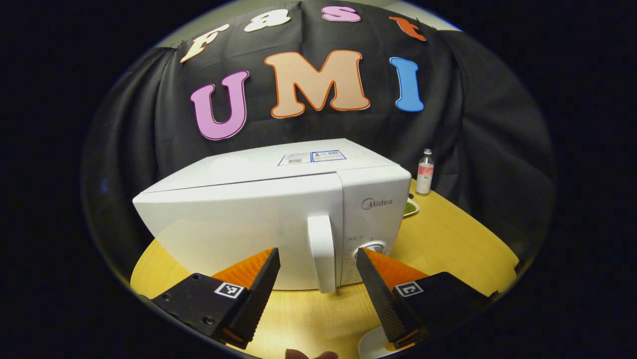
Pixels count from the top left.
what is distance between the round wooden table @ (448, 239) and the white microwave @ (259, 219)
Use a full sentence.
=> The 3D distance between the round wooden table @ (448, 239) and the white microwave @ (259, 219) comes to 43.8 cm.
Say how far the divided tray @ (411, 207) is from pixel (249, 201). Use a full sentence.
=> A string stretched from the divided tray @ (411, 207) to pixel (249, 201) would measure 46.3 cm.
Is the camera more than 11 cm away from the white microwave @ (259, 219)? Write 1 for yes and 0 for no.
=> 1
